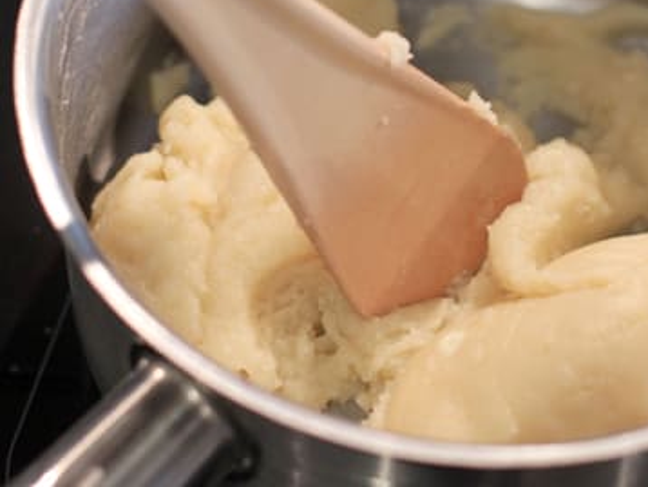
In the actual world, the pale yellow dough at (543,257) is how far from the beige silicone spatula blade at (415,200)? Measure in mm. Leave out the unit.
34

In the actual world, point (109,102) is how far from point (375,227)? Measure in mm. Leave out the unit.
86

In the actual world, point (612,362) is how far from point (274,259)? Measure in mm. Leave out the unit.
78

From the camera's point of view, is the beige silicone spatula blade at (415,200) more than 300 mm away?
Yep

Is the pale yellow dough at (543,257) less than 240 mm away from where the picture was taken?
Nope

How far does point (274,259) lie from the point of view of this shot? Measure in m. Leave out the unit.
0.390

